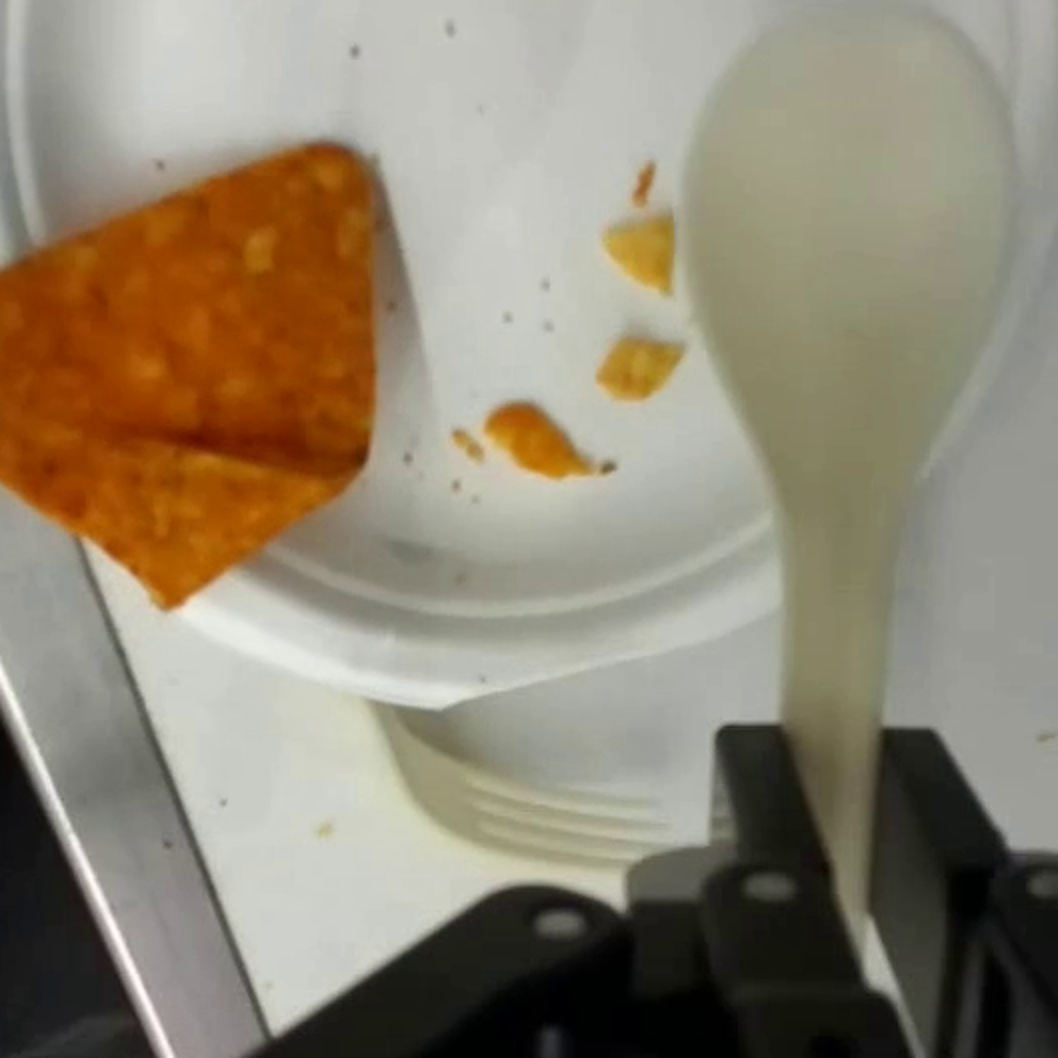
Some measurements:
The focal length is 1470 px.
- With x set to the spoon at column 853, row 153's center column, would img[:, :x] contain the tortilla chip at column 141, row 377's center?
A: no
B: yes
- B
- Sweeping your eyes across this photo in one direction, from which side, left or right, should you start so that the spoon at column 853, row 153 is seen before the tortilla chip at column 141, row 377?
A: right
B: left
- A
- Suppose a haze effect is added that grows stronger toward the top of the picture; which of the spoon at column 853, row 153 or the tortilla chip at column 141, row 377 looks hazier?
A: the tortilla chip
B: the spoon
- B
